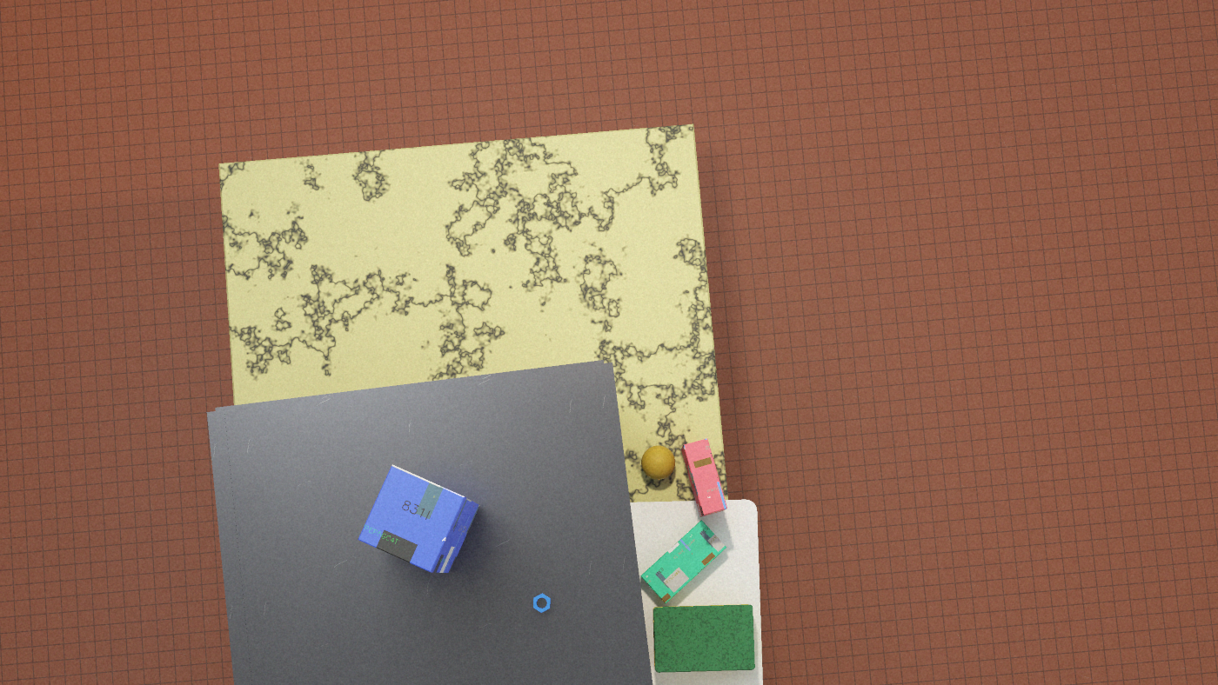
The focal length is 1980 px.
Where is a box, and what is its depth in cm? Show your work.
Pixel: (683, 561)
Opposite edges: (652, 590), (713, 534)
Size in pixels = sqrt((713 - 652)**2 + (590 - 534)**2) = 83 px
Real size ~ 9.6 cm
Distance = focal length * real size / size in pixels = 1980 * 9.6 / 83 = 229.0 cm
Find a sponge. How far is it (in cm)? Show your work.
Pixel: (703, 638)
Opposite edges: (702, 606), (704, 670)
Size in pixels = sqrt((704 - 702)**2 + (670 - 606)**2) = 64 px
Real size ~ 7.3 cm
Distance = focal length * real size / size in pixels = 1980 * 7.3 / 64 = 225.8 cm
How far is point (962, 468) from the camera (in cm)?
317.1
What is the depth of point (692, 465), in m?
2.253
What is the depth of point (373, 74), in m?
3.248
